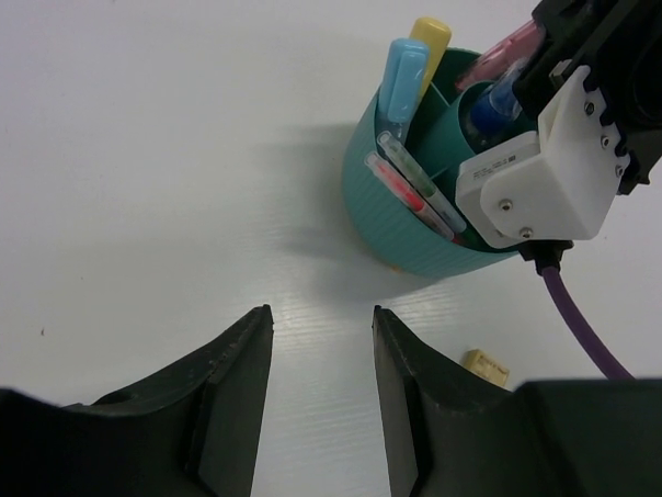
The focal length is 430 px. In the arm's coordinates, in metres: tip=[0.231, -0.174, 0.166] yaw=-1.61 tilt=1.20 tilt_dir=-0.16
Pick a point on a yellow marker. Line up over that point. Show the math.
Yellow marker: at (429, 40)
Spot straight below the gripper: (257, 358)
Gap right in the image: about 0.073 m
Gap up in the image: about 0.173 m
Image right, in the arm's axes = (cos(yaw), sin(yaw)) = (cos(-1.61), sin(-1.61)) = (-0.039, -0.999)
Image up, in the arm's axes = (-sin(yaw), cos(yaw)) = (0.999, -0.039)
Move = gap right * image right + gap up * image up = 0.073 * (-0.039, -0.999) + 0.173 * (0.999, -0.039) = (0.170, -0.080) m
New position = tip + move = (0.231, -0.174) + (0.170, -0.080) = (0.401, -0.254) m
Length of the move = sqrt(0.170^2 + (-0.080)^2) = 0.188 m
Lined up before moving (within 0.02 m)? 0.188 >= 0.02, so no
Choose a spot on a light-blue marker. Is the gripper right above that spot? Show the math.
Light-blue marker: at (403, 78)
Spot straight below the gripper: (257, 358)
Gap right in the image: about 0.059 m
Gap up in the image: about 0.148 m
Image right, in the arm's axes = (cos(yaw), sin(yaw)) = (cos(-1.61), sin(-1.61)) = (-0.039, -0.999)
Image up, in the arm's axes = (-sin(yaw), cos(yaw)) = (0.999, -0.039)
Move = gap right * image right + gap up * image up = 0.059 * (-0.039, -0.999) + 0.148 * (0.999, -0.039) = (0.146, -0.065) m
New position = tip + move = (0.231, -0.174) + (0.146, -0.065) = (0.377, -0.239) m
Length of the move = sqrt(0.146^2 + (-0.065)^2) = 0.160 m
Lined up (within 0.02 m)? 0.160 >= 0.02, so no
